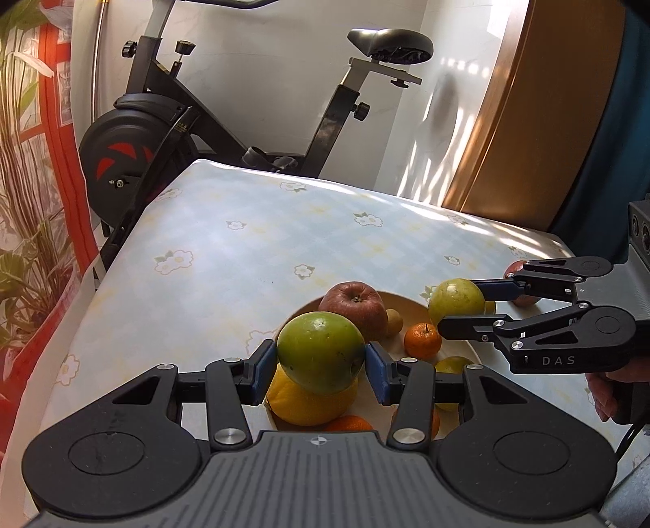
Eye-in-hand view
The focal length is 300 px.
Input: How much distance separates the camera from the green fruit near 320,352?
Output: 139 millimetres
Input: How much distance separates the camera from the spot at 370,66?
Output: 649 millimetres
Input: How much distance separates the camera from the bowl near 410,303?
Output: 288 millimetres
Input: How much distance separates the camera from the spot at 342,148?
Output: 1096 millimetres
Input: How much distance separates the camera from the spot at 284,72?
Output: 875 millimetres
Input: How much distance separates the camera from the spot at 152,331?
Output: 238 millimetres
